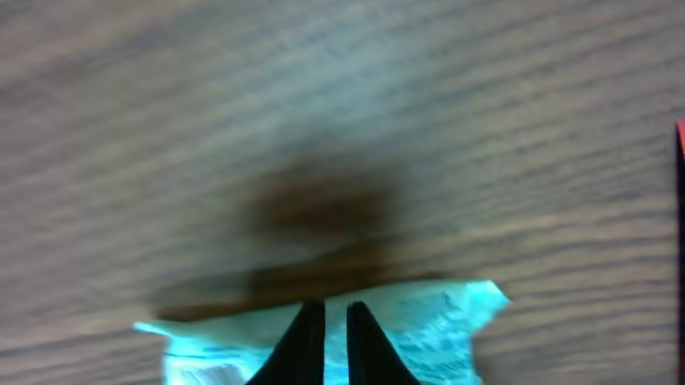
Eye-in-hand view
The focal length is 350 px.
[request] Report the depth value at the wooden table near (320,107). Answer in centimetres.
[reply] The wooden table near (320,107) sits about 13.0 cm away.
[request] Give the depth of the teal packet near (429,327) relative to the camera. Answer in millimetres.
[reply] It's 131 mm away.
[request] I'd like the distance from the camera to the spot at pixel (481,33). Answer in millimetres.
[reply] That's 129 mm.
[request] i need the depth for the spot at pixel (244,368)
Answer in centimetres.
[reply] Around 12.8 cm.
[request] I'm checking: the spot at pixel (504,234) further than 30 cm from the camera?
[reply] no
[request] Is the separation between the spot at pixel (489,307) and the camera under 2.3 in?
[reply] no
